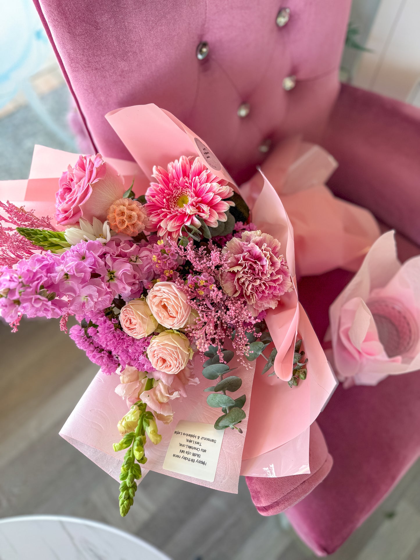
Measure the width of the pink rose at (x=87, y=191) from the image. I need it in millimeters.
Best guess: 80 mm.

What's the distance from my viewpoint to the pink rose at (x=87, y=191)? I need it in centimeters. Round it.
46 cm from the camera.

